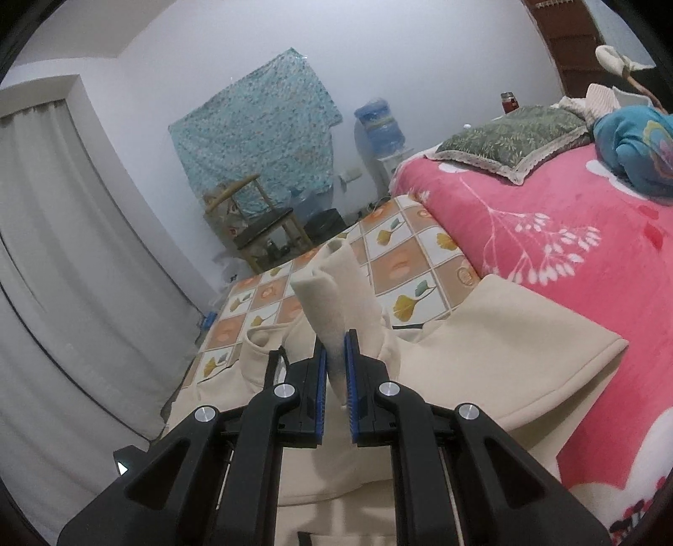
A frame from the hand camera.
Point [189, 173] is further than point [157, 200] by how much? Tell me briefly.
Just about 1.1 ft.
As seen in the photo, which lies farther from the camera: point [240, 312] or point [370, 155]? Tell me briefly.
Point [370, 155], by depth.
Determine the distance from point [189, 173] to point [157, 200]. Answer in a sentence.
It comes to 1.6 ft.
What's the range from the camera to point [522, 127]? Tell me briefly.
1.4 ft or so.
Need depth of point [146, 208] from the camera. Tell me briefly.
Approximately 4.7 ft.
